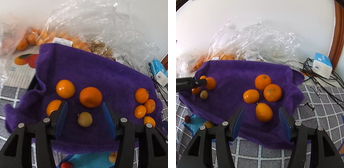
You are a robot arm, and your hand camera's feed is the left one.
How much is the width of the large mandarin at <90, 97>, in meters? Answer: 0.042 meters.
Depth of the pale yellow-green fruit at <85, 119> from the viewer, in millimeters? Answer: 135 millimeters.
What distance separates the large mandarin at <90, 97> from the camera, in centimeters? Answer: 14.9 centimeters.
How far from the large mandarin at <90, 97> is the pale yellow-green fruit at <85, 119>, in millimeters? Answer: 39 millimeters.
